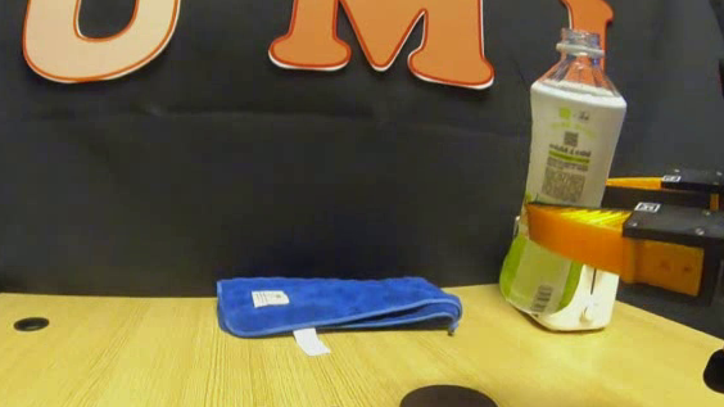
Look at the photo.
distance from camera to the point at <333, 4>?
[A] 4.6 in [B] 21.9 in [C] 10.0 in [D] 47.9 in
[B]
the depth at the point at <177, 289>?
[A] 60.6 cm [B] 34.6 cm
[A]
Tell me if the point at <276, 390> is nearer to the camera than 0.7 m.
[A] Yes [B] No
[A]
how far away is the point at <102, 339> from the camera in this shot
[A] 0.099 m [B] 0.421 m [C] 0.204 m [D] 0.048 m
[B]
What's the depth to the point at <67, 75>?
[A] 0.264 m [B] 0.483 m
[B]
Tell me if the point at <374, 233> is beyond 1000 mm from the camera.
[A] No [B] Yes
[A]
